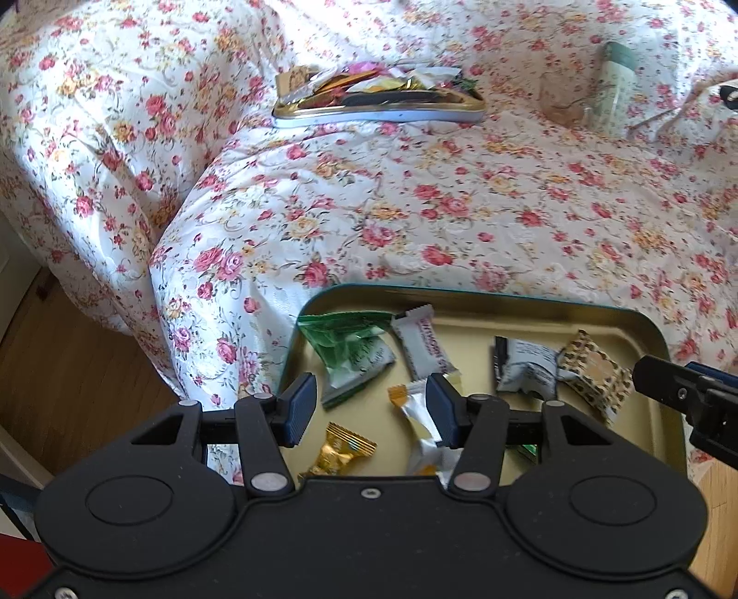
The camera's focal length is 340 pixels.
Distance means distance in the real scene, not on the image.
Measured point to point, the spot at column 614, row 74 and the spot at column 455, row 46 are 0.292 metres apart.
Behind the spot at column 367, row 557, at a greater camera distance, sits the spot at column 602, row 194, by 0.310 metres.
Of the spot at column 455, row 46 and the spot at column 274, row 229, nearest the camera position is the spot at column 274, row 229.
